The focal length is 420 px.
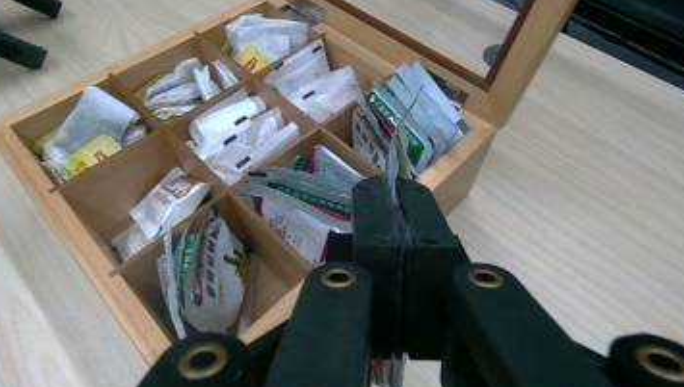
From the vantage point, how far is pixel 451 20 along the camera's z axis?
0.326 m

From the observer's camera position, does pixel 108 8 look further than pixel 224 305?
Yes

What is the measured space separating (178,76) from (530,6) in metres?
0.243

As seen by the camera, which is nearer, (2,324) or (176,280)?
(176,280)

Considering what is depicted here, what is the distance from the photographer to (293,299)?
0.200 metres

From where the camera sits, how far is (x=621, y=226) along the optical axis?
0.310 m

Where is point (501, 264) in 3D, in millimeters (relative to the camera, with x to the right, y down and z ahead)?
(112, 50, 292)

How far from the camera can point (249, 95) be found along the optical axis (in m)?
0.299

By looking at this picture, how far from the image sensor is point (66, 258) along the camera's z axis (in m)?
0.293

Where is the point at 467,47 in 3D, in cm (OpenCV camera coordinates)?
(9.2, -10.8, 30.2)

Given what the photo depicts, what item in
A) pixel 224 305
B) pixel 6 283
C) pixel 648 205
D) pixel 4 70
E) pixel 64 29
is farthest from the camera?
pixel 64 29

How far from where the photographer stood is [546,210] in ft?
1.042

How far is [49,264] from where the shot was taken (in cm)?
29.1

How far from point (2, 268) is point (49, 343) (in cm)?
7.1

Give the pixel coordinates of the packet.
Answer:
[395, 151]

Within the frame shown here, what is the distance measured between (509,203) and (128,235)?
0.900ft

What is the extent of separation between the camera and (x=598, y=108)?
38.2 centimetres

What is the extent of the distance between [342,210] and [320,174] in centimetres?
3.9
